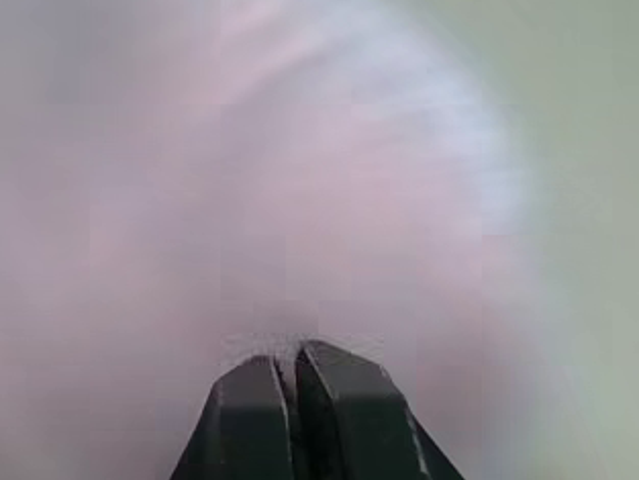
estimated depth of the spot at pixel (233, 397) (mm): 79
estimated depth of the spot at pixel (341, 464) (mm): 68
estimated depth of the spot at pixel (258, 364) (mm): 85
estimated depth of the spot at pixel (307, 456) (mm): 77
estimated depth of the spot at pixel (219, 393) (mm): 80
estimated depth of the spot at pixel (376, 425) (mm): 71
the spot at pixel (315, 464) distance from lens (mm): 74
